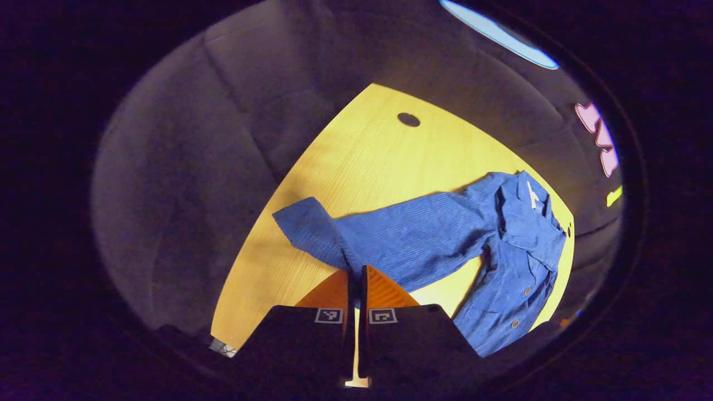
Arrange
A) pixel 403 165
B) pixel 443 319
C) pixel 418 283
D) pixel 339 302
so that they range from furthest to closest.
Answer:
pixel 403 165, pixel 418 283, pixel 339 302, pixel 443 319

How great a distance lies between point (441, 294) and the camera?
0.222 meters

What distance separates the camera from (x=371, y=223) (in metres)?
0.255

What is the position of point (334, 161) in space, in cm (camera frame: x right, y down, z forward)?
(-3.8, -8.8, 30.2)

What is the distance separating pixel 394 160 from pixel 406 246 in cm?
17.7

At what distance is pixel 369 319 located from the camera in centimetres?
6.9

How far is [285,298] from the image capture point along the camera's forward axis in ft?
0.678

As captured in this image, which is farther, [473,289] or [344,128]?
[344,128]

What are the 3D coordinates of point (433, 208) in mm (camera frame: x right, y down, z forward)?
(123, 6, 267)

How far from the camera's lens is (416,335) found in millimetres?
54

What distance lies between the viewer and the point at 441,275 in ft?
0.727

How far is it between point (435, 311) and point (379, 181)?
25.1 cm

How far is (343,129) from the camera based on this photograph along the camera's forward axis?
33.0cm

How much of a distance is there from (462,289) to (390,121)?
403 millimetres

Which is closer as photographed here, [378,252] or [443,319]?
[443,319]

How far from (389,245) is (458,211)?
13.8 cm

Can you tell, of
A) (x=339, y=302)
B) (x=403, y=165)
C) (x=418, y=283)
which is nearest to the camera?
(x=339, y=302)

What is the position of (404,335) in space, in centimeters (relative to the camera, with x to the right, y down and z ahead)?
(2.1, 6.4, 5.5)

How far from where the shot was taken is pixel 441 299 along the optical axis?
0.219 m

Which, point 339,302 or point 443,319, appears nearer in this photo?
point 443,319

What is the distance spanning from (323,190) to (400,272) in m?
0.182

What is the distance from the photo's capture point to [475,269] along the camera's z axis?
240mm

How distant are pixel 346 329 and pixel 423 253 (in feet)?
0.671
